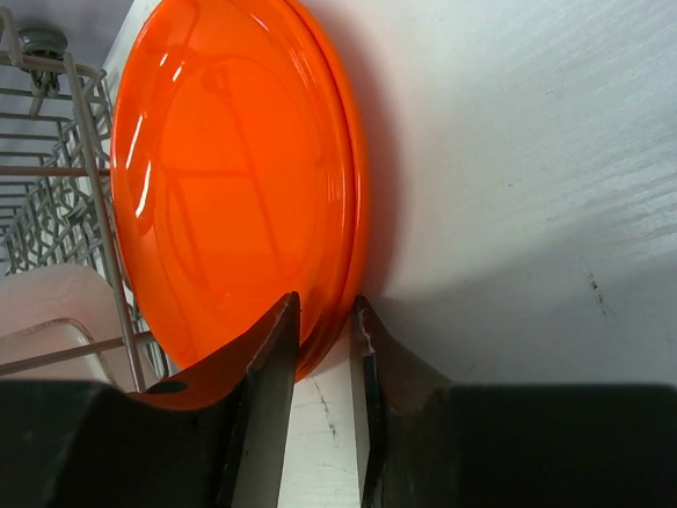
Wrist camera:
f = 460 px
what depth is the spot at (226, 298) at
A. 19.6 centimeters B. 40.4 centimeters

A

From this vantage point, how far off is the spot at (416, 200)?
A. 8.6 centimeters B. 13.1 centimeters

B

Is the spot at (276, 429) less than 23 centimeters away from where the picture was taken?
A. No B. Yes

B

Do you think the spot at (444, 149) or the spot at (55, 252) is closer to the camera?
A. the spot at (55, 252) B. the spot at (444, 149)

B

Is it the case that the spot at (497, 96) lies farther from the camera than the spot at (285, 231)?
A. Yes B. No

B

Give the 3D distance separating the spot at (276, 429) and the spot at (497, 96).
A. 1.2 centimeters B. 2.4 centimeters C. 4.9 centimeters D. 9.7 centimeters

D

